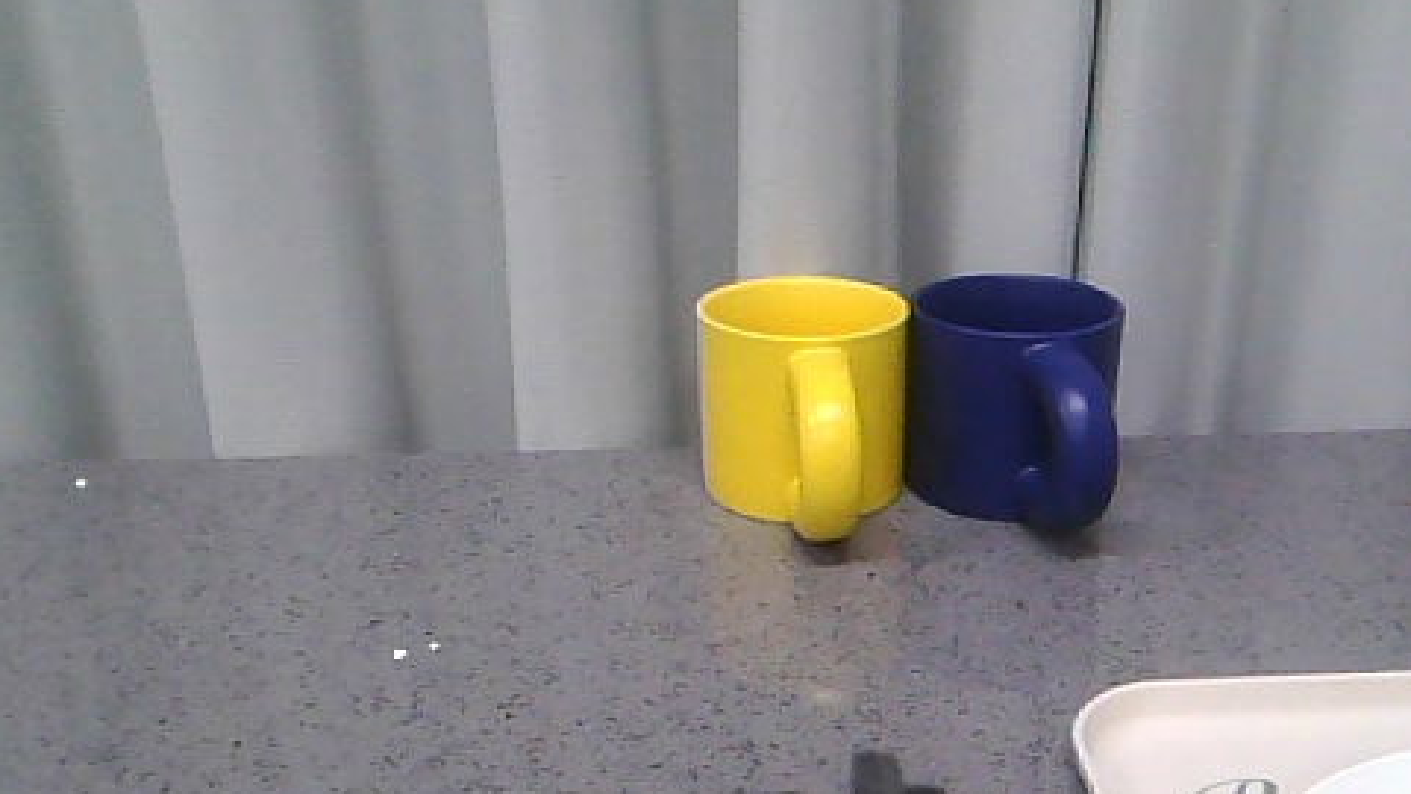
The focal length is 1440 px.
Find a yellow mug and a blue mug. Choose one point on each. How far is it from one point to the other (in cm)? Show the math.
Yellow mug: pixel (798, 351), depth ≈ 56.5 cm
Blue mug: pixel (1012, 351), depth ≈ 56.8 cm
Difference across the image ≈ 8.4 cm
Depth difference = 56.8 - 56.5 = 0.3 cm
Straight-line distance = √(difference across the image² + depth difference²) = √(8.4² + 0.3²) = 8.4 cm
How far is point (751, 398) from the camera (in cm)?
58.1
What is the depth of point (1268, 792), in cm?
42.9
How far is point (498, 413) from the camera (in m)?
0.691
